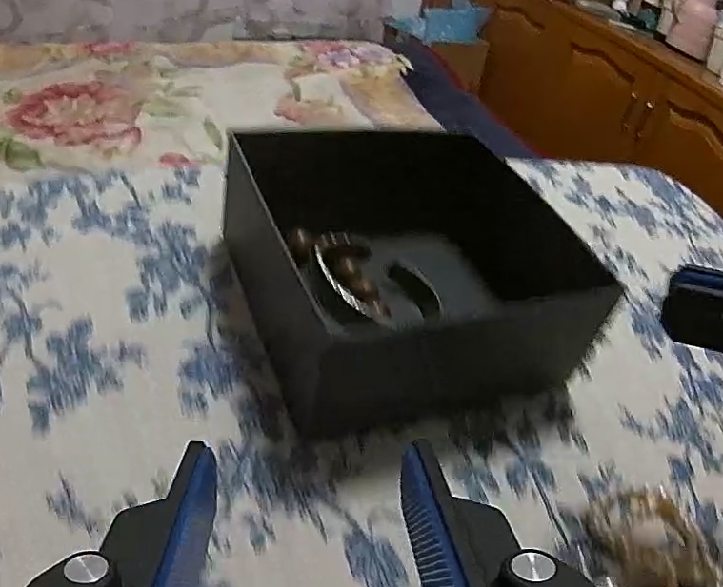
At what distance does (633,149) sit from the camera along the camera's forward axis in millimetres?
1438

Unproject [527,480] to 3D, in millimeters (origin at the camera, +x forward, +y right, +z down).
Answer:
(207, 63, 70)

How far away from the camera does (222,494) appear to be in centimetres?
17.7

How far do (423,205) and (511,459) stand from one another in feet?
0.486

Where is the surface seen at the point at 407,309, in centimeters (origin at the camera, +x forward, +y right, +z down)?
(26.0, 2.0, 0.7)

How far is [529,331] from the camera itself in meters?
0.200

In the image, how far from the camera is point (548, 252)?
252 millimetres

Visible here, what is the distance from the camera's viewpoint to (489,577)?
3.12 inches

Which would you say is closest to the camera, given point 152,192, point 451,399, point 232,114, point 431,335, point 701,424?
point 431,335

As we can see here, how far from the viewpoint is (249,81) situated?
1146 millimetres

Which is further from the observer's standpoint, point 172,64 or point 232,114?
point 172,64

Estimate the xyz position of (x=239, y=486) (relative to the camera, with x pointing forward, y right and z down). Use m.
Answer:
(0.181, -0.039, 0.063)

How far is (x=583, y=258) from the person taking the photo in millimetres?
231

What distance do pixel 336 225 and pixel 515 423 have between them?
0.133 metres

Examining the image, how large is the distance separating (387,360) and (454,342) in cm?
2.4

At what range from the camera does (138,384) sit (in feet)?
0.663

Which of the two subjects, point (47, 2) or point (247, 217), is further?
point (47, 2)

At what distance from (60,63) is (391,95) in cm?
72.5

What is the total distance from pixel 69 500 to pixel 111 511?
0.048 feet

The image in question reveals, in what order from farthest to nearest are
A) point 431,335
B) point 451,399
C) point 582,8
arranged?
1. point 582,8
2. point 451,399
3. point 431,335

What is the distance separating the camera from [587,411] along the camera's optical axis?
240 mm

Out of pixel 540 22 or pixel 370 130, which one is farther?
pixel 540 22

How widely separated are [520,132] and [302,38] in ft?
2.891
